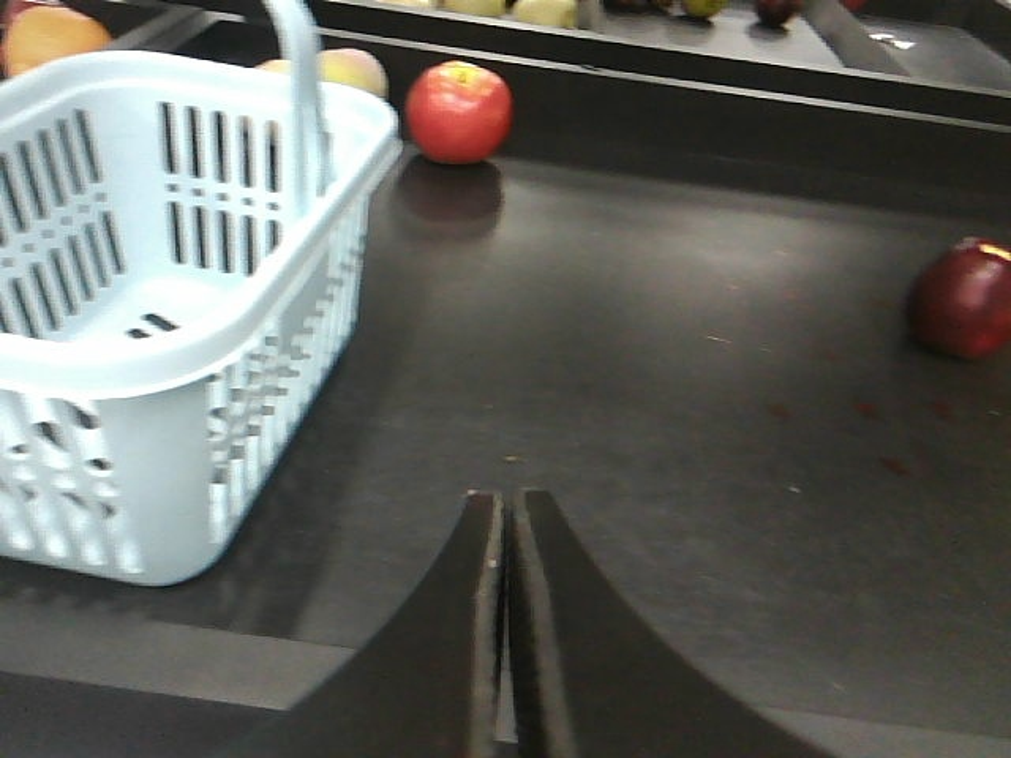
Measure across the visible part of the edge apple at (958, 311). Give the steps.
True size ≈ 8.2 cm
Opposite edges: (958, 243), (958, 357)
Size in the image = 357 - 243 = 114 px
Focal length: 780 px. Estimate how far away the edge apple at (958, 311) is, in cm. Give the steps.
Distance from the camera = focal length × true size / size in the image = 780 × 8.2 / 114 = 56.1 cm
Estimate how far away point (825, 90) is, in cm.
92.1
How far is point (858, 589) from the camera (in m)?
0.403
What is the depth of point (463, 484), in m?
0.431
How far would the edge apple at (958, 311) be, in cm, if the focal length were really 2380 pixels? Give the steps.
Distance from the camera = focal length × true size / size in the image = 2380 × 8.2 / 114 = 171.2 cm
